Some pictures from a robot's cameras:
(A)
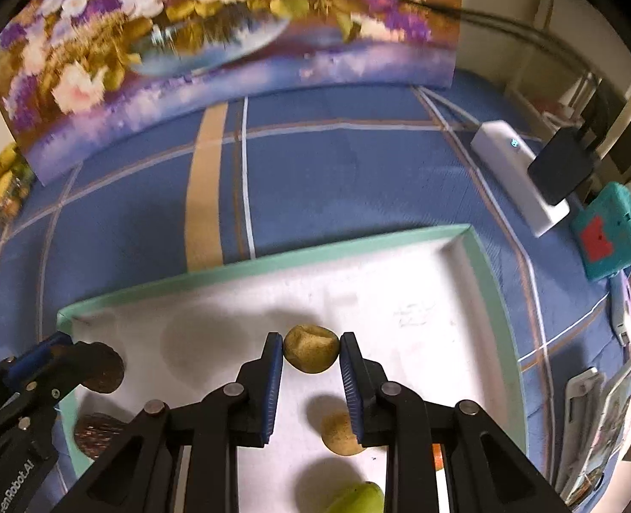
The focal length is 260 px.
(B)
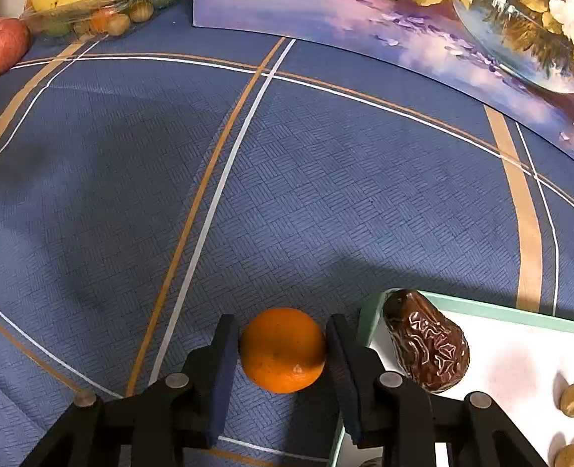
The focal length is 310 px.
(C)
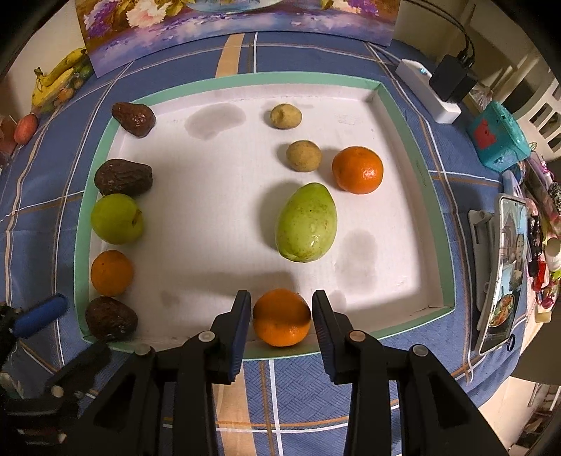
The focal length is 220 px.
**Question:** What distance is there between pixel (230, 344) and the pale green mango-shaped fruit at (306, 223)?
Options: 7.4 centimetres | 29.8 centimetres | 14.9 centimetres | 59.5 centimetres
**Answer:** 7.4 centimetres

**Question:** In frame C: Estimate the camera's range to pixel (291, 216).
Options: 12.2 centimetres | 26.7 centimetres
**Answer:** 12.2 centimetres

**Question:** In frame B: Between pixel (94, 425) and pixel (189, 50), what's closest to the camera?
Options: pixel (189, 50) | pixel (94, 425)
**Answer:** pixel (94, 425)

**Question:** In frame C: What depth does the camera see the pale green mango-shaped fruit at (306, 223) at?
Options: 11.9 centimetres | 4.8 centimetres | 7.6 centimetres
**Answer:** 11.9 centimetres

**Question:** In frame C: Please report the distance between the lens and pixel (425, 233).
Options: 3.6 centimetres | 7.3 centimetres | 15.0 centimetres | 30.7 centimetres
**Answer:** 15.0 centimetres

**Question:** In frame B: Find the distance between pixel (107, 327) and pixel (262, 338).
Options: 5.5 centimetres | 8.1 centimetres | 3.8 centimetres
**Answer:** 8.1 centimetres

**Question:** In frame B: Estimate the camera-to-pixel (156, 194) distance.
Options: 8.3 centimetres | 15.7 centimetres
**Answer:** 15.7 centimetres

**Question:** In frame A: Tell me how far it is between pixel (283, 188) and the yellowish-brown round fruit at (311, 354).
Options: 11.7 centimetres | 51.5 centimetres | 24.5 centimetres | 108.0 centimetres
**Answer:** 11.7 centimetres

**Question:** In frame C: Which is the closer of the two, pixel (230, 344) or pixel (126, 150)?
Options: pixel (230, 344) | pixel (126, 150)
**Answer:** pixel (230, 344)

